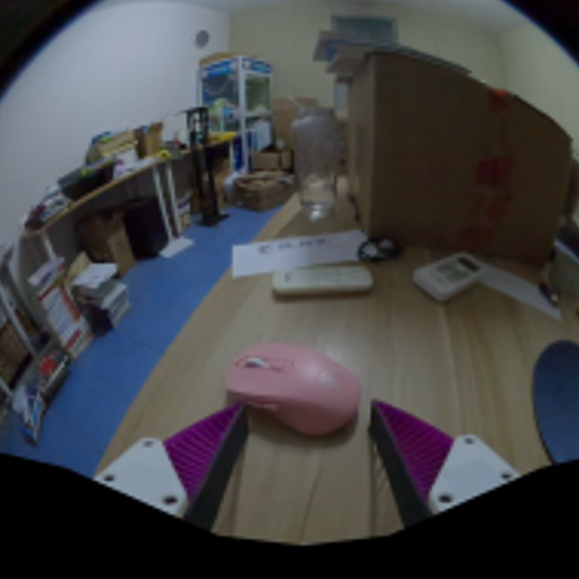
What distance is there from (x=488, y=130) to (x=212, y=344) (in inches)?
18.57

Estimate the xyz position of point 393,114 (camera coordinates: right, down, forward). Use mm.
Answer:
(138, -243, 289)

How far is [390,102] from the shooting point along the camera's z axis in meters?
0.279

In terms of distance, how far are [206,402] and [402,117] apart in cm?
41.1

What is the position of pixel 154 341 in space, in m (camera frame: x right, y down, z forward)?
(-0.702, 0.260, 1.247)

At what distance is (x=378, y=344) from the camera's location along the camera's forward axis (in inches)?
9.84

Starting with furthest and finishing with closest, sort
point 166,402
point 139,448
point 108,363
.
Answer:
1. point 108,363
2. point 166,402
3. point 139,448

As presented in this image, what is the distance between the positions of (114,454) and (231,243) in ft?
6.444

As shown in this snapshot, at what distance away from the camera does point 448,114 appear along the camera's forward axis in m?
0.262

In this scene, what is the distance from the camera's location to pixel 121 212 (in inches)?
65.71

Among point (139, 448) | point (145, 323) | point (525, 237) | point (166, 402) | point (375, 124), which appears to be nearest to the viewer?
point (139, 448)

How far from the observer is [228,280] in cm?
35.3

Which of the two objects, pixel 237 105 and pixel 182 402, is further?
pixel 237 105

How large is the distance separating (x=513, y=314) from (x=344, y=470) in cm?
30.0

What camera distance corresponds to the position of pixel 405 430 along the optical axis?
10.9cm

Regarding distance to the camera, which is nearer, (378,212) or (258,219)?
(378,212)

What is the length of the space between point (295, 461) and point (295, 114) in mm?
3186

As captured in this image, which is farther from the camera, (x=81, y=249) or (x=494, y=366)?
(x=81, y=249)

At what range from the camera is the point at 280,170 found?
9.378 feet

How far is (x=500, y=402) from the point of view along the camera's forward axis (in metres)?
0.173

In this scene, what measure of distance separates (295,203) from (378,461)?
53.2 cm

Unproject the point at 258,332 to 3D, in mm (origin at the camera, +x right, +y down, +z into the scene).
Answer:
(-32, 44, 273)

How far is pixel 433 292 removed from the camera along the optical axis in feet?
0.958
